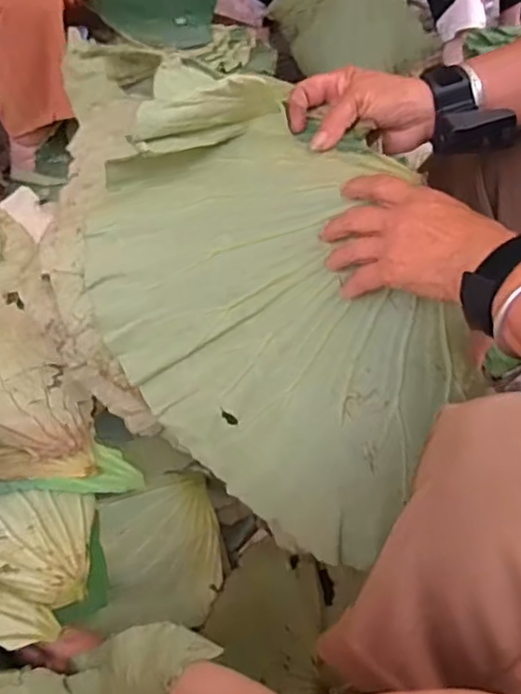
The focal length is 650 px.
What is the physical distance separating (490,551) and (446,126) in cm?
35.5

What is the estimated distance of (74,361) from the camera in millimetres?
646

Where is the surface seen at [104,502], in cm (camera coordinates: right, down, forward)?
(-15.4, 15.3, 65.3)

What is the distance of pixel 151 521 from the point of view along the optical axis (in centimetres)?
69.2

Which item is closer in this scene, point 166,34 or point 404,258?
point 404,258

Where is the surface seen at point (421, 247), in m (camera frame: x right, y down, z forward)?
(0.112, -0.069, 0.449)

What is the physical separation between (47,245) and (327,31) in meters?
1.438

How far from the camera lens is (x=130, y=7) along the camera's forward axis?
1501 millimetres

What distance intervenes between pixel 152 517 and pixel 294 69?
5.324 ft

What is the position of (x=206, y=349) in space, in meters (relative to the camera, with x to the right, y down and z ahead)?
(-0.050, 0.002, 0.602)

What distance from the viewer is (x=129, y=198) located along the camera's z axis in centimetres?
60.5

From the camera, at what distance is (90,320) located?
0.621 metres

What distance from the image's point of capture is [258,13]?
1814 mm

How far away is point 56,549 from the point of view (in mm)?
569

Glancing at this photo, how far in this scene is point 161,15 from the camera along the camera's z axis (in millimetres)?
1506

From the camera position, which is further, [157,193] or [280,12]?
[280,12]

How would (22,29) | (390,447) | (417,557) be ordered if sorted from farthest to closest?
(22,29), (390,447), (417,557)

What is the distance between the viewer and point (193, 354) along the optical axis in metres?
0.606

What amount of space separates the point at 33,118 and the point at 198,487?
100.3cm

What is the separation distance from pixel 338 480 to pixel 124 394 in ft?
0.782

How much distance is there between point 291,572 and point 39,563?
11.36 inches

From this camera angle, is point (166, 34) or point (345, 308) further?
point (166, 34)

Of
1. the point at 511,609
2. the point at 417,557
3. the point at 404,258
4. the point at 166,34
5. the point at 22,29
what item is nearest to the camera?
the point at 511,609
